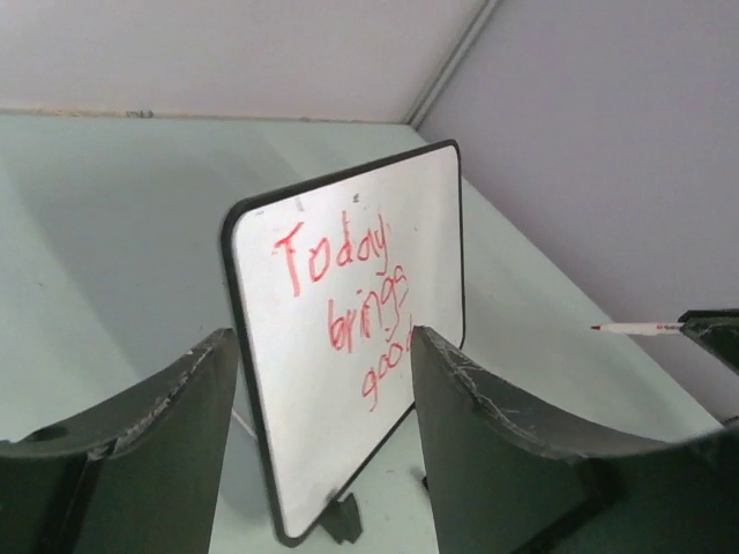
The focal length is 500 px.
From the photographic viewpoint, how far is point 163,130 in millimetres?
543

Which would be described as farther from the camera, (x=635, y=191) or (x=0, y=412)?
(x=635, y=191)

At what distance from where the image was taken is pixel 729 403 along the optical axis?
2.529ft

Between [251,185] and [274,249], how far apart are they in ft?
1.065

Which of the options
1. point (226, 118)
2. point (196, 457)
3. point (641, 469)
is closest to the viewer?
point (641, 469)

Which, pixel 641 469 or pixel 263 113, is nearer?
pixel 641 469

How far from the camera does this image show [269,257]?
0.826 feet

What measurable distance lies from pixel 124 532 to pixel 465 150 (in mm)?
950

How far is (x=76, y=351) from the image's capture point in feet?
1.066

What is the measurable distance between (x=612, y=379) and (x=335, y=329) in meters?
0.491

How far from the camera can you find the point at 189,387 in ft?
0.312

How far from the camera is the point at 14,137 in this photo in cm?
42.4

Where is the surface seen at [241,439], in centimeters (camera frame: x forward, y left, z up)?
(34.5, 9.1, -11.5)

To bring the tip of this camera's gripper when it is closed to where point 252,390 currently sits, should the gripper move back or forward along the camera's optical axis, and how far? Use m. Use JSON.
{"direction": "forward", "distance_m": 0.104}

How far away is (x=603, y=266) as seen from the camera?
0.842 meters

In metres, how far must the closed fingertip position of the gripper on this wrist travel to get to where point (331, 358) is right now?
0.165

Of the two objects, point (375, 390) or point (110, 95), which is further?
point (110, 95)

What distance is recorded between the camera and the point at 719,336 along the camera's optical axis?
36.8 cm

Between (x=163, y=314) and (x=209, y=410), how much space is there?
0.982ft

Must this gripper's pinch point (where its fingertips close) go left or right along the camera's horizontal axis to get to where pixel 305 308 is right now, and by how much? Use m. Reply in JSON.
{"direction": "left", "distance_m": 0.023}

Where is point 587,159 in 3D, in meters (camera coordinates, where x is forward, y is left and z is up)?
(0.822, -0.346, 0.188)

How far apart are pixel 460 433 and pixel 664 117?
2.658 ft

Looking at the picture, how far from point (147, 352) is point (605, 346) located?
604 millimetres

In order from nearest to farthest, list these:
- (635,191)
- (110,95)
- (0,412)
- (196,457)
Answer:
(196,457) → (0,412) → (110,95) → (635,191)

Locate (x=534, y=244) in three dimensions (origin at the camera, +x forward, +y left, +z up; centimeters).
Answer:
(90.7, -29.0, 5.8)

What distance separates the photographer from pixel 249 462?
1.107ft

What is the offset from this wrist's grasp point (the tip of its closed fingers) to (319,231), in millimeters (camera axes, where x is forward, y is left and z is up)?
(137, 15, 46)
